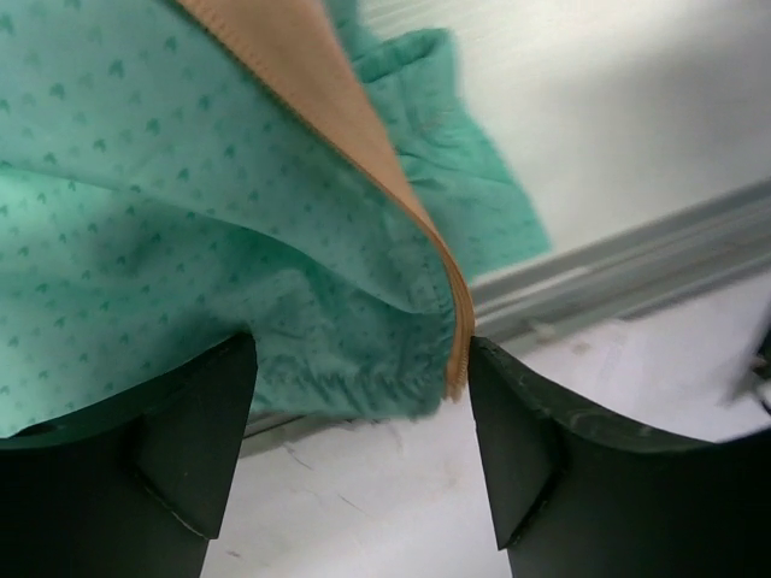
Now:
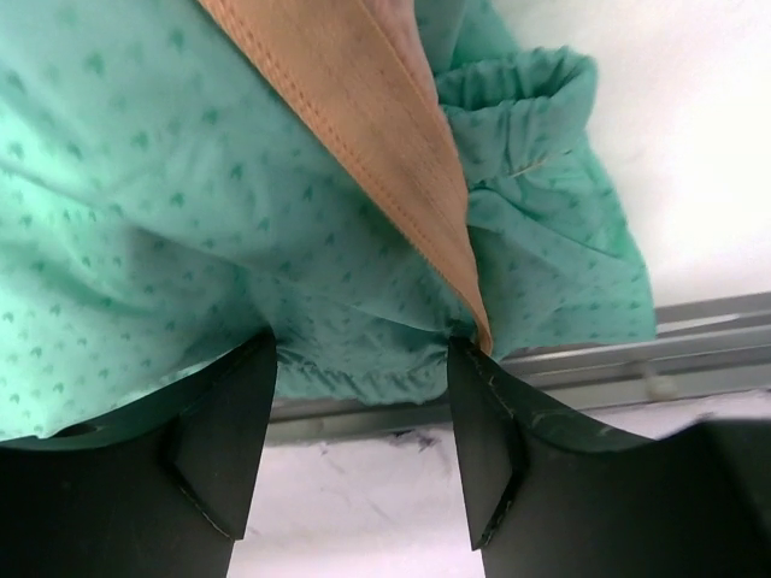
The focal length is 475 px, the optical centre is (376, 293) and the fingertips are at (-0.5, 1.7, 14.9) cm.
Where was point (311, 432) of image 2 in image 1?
[275, 438]
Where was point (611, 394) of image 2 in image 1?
[512, 347]
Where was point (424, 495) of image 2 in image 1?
[383, 474]
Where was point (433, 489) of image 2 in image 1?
[389, 466]
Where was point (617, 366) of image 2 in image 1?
[513, 327]
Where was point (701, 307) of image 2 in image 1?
[556, 263]
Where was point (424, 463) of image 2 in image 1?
[378, 441]
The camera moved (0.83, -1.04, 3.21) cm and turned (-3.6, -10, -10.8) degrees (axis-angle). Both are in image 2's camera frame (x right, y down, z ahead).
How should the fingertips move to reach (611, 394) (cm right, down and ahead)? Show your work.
In image 1: (512, 347)
Lens distortion: small
With the camera's turn undone = (512, 347) rotated by (3.6, 10, 10.8) degrees = (595, 354)
Shift in y = 354 − 394 = -40 px
Pixels from centre = 354 − 293 = 61 px
Depth = (focal length × move down − pixels from centre × move ahead) ÷ shift = (475 × (-1.04) − 61 × 3.21) ÷ (-40) = (-494 − 195.81) ÷ (-40) = -689.81 ÷ (-40) = 17.2 cm
Right of the camera = (x − centre x) × depth ÷ focal length = (611 − 376) × 17.2 ÷ 475 = 8.5 cm
Down from the camera = (y − centre y) × depth ÷ focal length = (394 − 293) × 17.2 ÷ 475 = 3.7 cm
Offset = (right, down, depth) − fingertips = (8.5, 3.7, 17.2) − (-0.5, 1.7, 14.9) = (9.0, 2.0, 2.3) cm
Between the fingers? no
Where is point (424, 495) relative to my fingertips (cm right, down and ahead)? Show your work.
In image 1: (383, 474)
Lens distortion: small
With the camera's turn undone = (383, 474) rotated by (3.6, 10, 10.8) degrees = (434, 448)
Shift in y = 448 − 495 = -47 px
Pixels from centre = 448 − 293 = 155 px
Depth = (focal length × move down − pixels from centre × move ahead) ÷ shift = (475 × (-1.04) − 155 × 3.21) ÷ (-47) = (-494 − 497.55) ÷ (-47) = -991.55 ÷ (-47) = 21.1 cm
Right of the camera = (x − centre x) × depth ÷ focal length = (424 − 376) × 21.1 ÷ 475 = 2.1 cm
Down from the camera = (y − centre y) × depth ÷ focal length = (495 − 293) × 21.1 ÷ 475 = 9.0 cm
Offset = (right, down, depth) − fingertips = (2.1, 9.0, 21.1) − (-0.5, 1.7, 14.9) = (2.6, 7.3, 6.2) cm
Between the fingers? no
